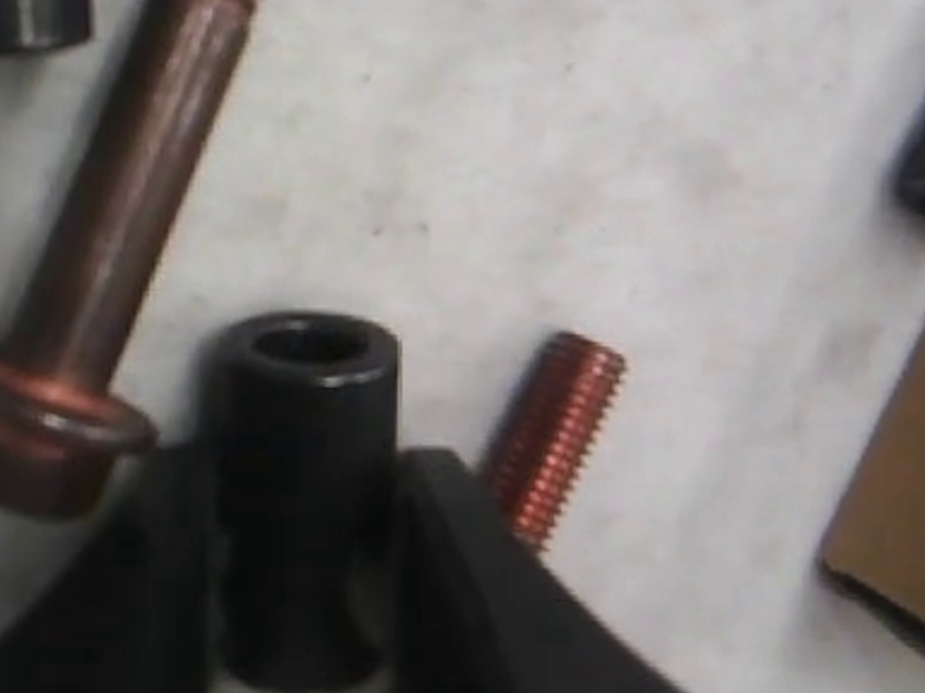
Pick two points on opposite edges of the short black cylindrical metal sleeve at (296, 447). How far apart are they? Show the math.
Actual size ≈ 3.6 cm
Endpoints: (289, 692), (301, 312)
Size in the image = √((301 - 289)² + (692 - 312)²) = 380 px
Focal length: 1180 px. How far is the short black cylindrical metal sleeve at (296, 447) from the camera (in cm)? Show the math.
Depth = focal length · actual size / size in the image = 1180 · 3.6 / 380 = 11.2 cm
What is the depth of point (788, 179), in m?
0.148
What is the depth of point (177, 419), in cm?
11.7
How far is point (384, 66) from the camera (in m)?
0.119
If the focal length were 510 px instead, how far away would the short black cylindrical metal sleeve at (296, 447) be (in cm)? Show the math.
Depth = focal length · actual size / size in the image = 510 · 3.6 / 380 = 4.8 cm
